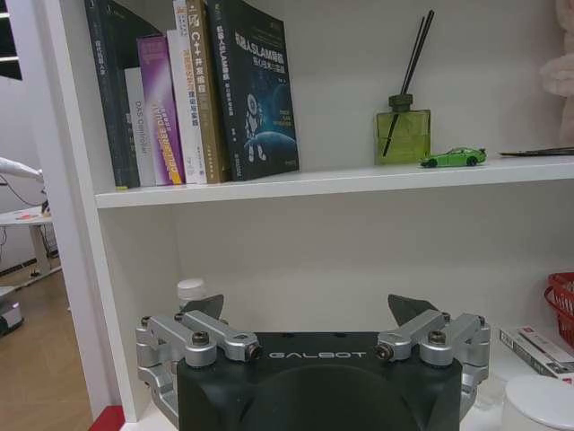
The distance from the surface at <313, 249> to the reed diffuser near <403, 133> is 27 centimetres.
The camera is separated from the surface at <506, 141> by 64 centimetres.
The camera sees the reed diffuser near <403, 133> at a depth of 61 centimetres.
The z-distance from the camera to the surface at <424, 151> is 61 centimetres.
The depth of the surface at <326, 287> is 71 centimetres.
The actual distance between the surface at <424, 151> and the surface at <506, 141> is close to 17 centimetres.
